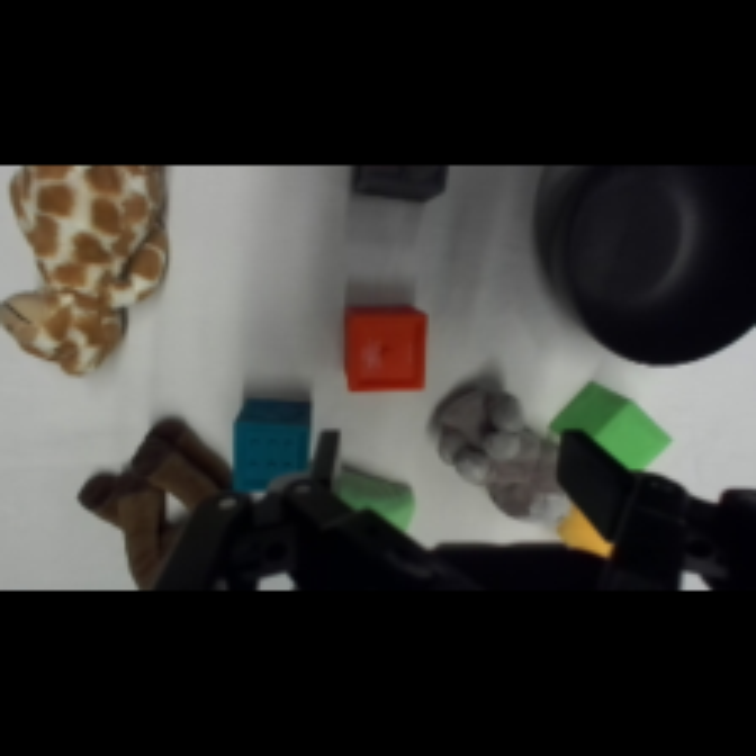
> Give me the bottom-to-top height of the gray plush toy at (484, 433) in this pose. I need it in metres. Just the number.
0.070
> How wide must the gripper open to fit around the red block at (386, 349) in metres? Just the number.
0.057
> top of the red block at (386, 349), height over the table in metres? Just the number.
0.053
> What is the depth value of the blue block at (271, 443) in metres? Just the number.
0.299
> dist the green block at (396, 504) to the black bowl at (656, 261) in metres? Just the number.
0.298
